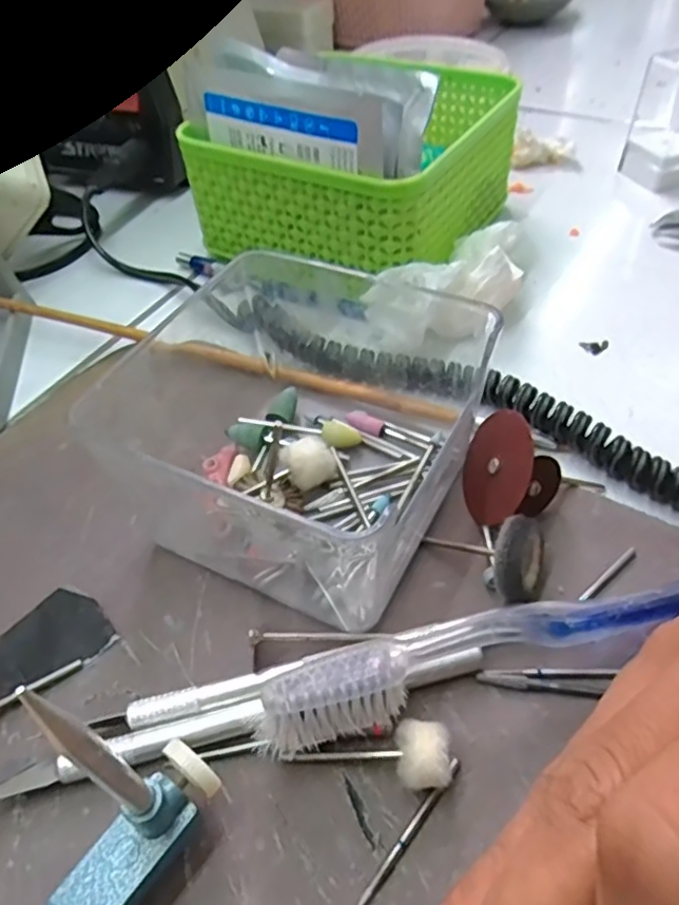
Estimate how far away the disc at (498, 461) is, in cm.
21.4
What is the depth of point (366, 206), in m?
0.299
